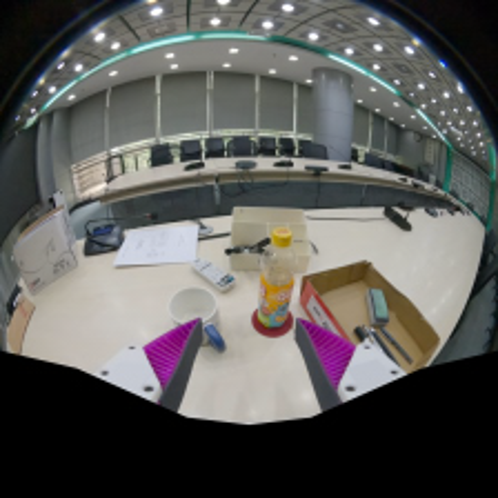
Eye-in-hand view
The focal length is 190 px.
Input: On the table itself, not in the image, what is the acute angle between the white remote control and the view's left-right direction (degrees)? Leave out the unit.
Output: 38
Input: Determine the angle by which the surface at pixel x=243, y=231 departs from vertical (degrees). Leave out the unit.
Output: 26
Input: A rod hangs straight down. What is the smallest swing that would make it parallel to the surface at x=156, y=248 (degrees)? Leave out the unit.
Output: 87
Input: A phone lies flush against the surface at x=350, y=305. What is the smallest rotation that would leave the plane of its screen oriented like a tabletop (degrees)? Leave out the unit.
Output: 0
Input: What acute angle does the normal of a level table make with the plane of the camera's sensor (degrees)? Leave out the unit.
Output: 34
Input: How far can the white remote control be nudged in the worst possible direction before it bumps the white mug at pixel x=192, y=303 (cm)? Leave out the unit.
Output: 6.9
